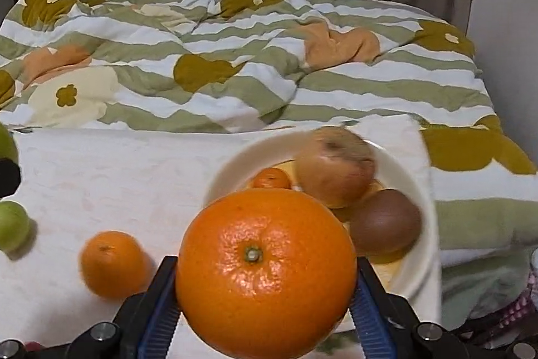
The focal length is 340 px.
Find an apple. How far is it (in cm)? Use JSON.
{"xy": [7, 224], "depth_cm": 27.3}
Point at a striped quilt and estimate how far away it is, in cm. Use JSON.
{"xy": [345, 70], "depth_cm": 79.4}
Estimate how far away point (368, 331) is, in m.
0.086
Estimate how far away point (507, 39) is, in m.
0.775
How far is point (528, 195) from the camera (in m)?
0.406
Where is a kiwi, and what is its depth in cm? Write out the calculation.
Pixel: (385, 224)
Edge pixels: (375, 192), (395, 252)
Span in pixels = √((395 − 375)² + (252 − 192)²) = 63 px
Physical span ≈ 5.1 cm
Distance from the camera = focal length × physical span ÷ span in pixels = 340 × 5.1 ÷ 63 = 27.5 cm
